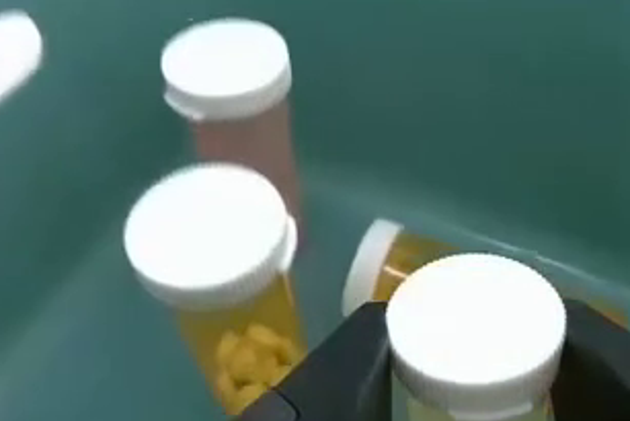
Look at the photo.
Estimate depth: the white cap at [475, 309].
approximately 0.091m

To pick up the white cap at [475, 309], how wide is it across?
approximately 0.023m

